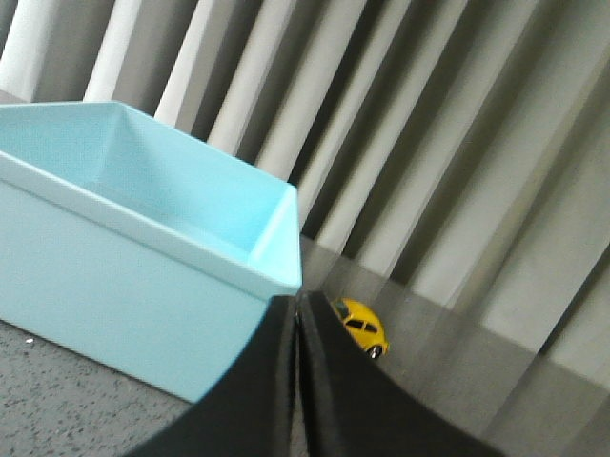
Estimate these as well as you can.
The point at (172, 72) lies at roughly 30.3 in from the camera.
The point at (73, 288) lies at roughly 11.2 in from the camera.
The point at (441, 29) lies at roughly 28.7 in from the camera.
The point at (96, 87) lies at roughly 30.9 in from the camera.
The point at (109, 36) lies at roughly 30.0 in from the camera.
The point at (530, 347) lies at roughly 32.2 in from the camera.
